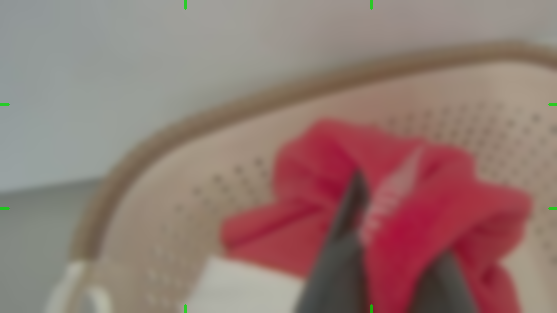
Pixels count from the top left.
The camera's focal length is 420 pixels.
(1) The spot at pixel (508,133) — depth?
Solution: 27.2 centimeters.
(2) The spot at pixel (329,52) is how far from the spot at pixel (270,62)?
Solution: 3.7 centimeters.
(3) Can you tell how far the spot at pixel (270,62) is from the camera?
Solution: 26.7 centimeters.
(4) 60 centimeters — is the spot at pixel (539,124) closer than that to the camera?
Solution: Yes.
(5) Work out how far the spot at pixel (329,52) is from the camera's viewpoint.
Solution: 26.2 centimeters.
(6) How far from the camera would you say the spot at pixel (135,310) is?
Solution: 22.4 centimeters.
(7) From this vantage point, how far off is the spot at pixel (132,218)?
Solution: 23.1 centimeters.
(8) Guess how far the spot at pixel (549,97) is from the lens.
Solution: 24.0 centimeters.
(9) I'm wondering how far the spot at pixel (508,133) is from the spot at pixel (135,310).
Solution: 24.8 centimeters.
